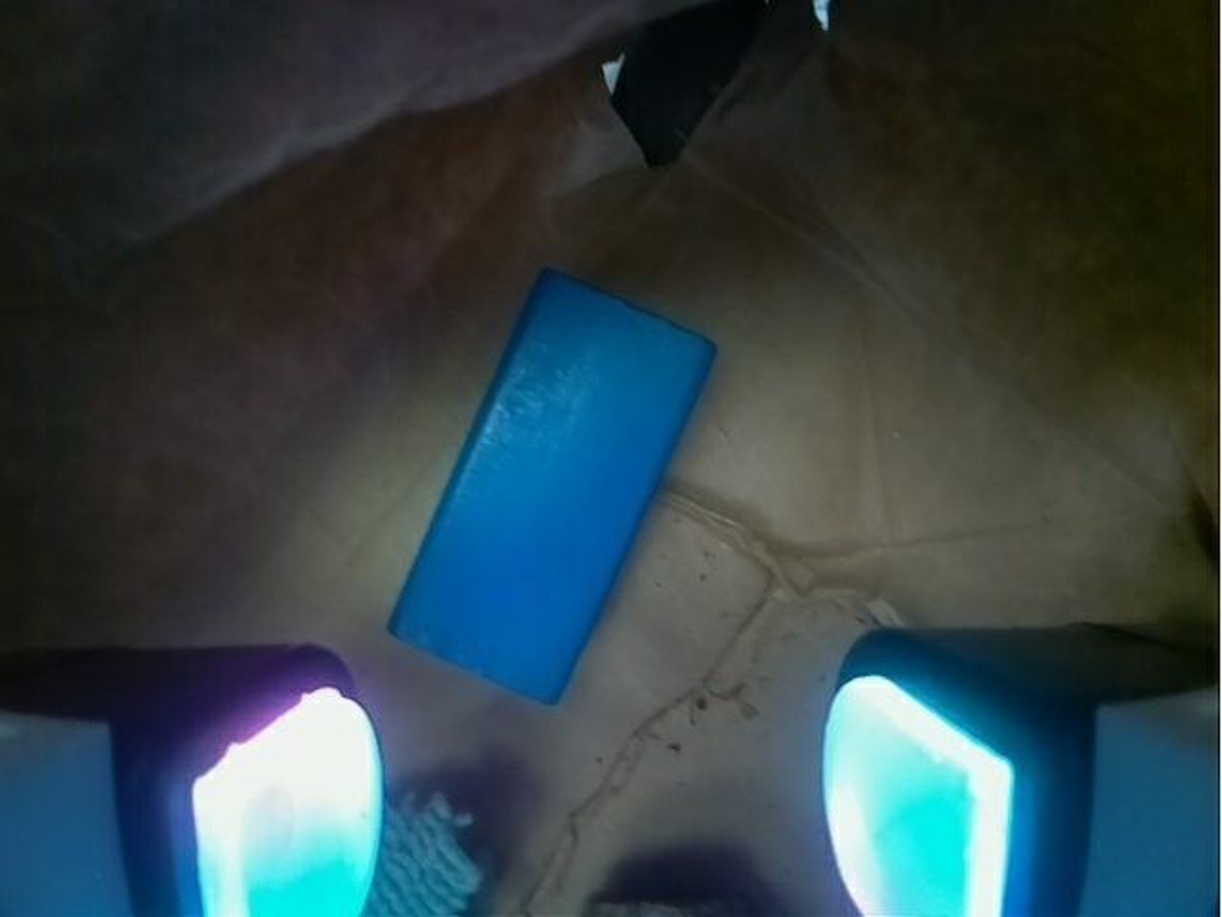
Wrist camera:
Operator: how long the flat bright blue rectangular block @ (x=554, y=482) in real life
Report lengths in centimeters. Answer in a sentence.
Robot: The physical length of the flat bright blue rectangular block @ (x=554, y=482) comes to roughly 6.1 centimeters.
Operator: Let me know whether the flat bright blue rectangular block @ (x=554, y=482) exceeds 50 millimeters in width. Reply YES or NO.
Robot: NO
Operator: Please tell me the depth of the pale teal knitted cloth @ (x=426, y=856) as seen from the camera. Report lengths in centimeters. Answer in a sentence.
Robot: The camera is separated from the pale teal knitted cloth @ (x=426, y=856) by 10.4 centimeters.
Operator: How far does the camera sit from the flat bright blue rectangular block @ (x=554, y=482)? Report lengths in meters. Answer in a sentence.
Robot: The flat bright blue rectangular block @ (x=554, y=482) has a depth from the camera of 0.095 meters.
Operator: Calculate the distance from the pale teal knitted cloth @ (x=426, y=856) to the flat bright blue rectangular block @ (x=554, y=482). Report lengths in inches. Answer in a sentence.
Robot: The pale teal knitted cloth @ (x=426, y=856) and the flat bright blue rectangular block @ (x=554, y=482) are 2.7 inches apart.
